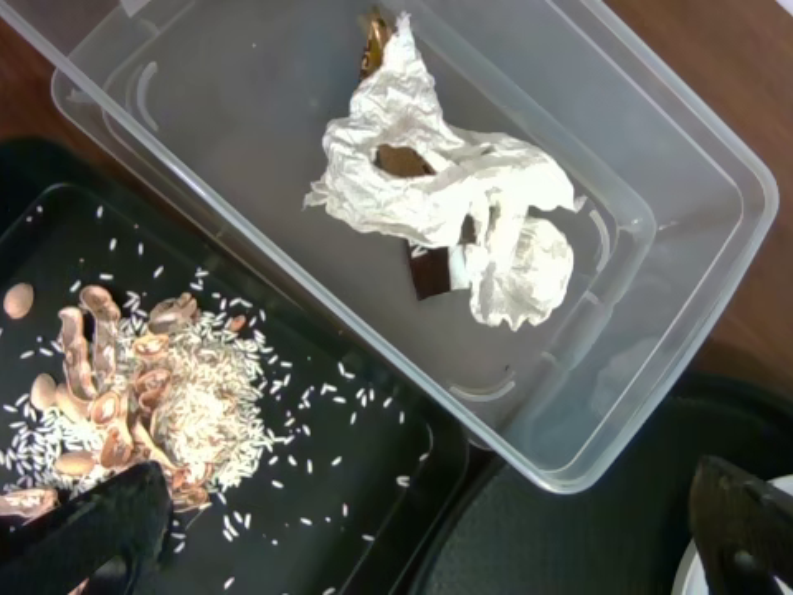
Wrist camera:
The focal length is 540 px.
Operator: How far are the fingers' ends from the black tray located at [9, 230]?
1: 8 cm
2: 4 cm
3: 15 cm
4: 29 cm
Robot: 4: 29 cm
